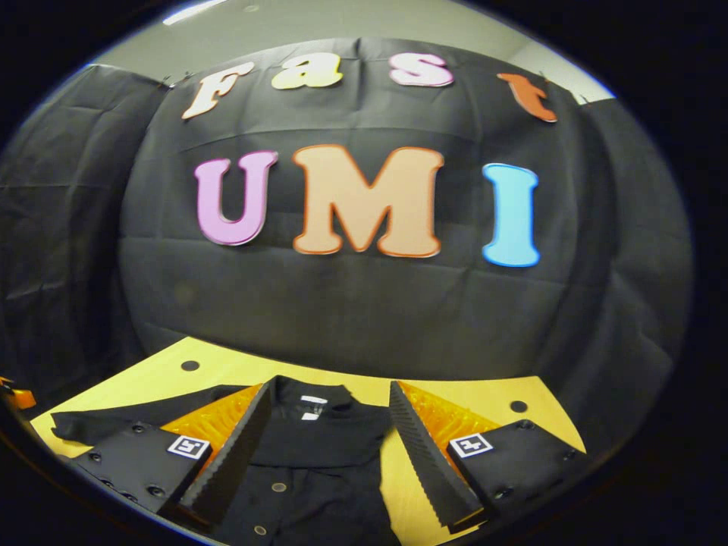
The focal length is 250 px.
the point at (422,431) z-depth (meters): 0.085
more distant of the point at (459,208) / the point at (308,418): point at (459,208)
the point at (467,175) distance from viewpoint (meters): 0.535
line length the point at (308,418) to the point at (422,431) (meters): 0.390
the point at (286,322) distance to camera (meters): 0.613
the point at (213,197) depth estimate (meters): 0.580
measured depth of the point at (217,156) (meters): 0.569
